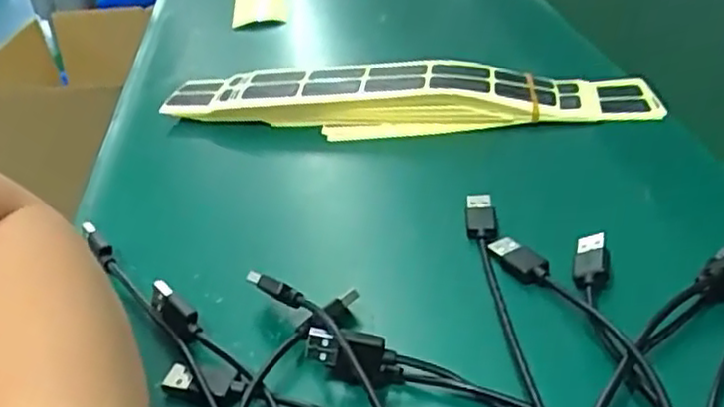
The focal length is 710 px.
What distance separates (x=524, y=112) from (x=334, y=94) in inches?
4.50

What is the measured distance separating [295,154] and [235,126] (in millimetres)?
51

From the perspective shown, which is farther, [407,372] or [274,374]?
[274,374]

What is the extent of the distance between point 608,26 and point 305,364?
1.932 feet

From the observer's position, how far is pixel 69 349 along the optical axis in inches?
8.48

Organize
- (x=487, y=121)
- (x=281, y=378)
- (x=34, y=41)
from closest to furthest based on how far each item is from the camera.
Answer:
(x=281, y=378) → (x=487, y=121) → (x=34, y=41)

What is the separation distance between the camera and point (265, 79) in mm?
471

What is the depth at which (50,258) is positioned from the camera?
23.5cm

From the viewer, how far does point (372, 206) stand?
0.473 m

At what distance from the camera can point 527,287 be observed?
1.004 ft

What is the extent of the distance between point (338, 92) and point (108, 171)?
23.3 cm

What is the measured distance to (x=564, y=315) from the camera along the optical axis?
0.288 metres

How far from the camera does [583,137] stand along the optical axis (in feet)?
1.413

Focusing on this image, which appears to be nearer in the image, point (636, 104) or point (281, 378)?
point (281, 378)

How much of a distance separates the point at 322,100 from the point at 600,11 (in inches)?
15.88

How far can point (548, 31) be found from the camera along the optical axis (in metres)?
0.738

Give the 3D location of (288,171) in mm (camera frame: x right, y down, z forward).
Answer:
(-47, -21, 452)

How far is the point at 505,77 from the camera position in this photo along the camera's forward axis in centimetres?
43.9

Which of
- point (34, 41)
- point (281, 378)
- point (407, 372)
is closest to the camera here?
point (407, 372)

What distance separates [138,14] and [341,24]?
701 mm

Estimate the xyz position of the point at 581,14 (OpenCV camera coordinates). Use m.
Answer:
(0.218, -0.188, 0.705)

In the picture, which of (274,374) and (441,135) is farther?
(441,135)

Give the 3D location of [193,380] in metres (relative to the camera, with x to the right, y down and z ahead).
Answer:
(-0.065, 0.068, 0.272)
